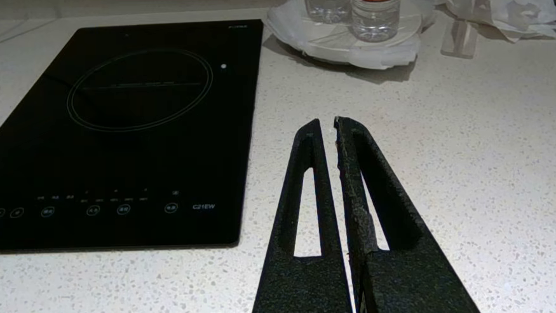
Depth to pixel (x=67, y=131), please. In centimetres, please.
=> ~50.2cm
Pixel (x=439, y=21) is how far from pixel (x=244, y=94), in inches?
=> ~13.6in
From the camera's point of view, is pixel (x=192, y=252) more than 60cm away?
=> No
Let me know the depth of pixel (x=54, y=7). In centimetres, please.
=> ~72.9cm
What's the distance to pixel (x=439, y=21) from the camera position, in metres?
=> ~0.636m
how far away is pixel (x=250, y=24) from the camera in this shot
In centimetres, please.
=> ~65.9cm
